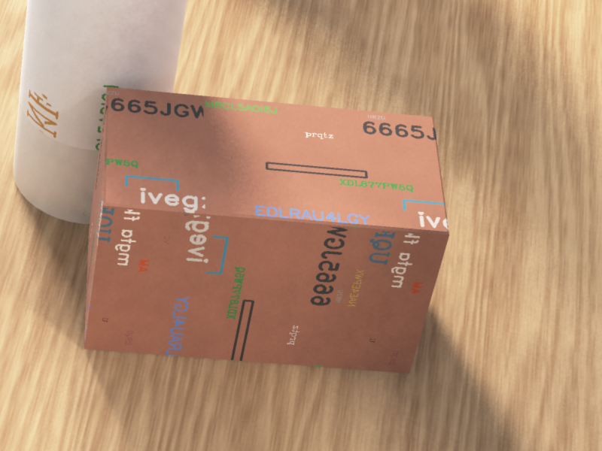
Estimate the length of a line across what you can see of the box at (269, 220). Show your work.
True size ≈ 9.9 cm
Opposite edges: (257, 361), (280, 103)
Size in the image = √((280 − 257)² + (361 − 103)²) = 259 px
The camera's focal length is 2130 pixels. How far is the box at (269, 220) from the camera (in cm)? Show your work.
Distance from the camera = focal length × true size ÷ size in the image = 2130 × 9.9 ÷ 259 = 81.4 cm
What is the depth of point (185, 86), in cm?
92.5
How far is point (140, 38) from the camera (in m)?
0.792
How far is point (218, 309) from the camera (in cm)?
79.2
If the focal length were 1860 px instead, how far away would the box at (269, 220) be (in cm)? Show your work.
Distance from the camera = focal length × true size ÷ size in the image = 1860 × 9.9 ÷ 259 = 71.1 cm
